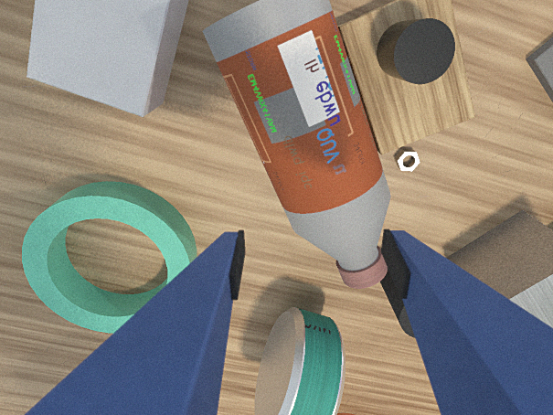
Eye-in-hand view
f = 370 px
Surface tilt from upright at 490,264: 0 degrees
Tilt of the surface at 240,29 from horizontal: 24 degrees
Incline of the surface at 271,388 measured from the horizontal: 90 degrees
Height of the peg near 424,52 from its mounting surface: 30 millimeters
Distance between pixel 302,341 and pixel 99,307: 144 millimeters
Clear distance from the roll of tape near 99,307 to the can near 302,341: 72 millimeters
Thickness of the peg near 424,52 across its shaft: 30 millimeters
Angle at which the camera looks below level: 65 degrees
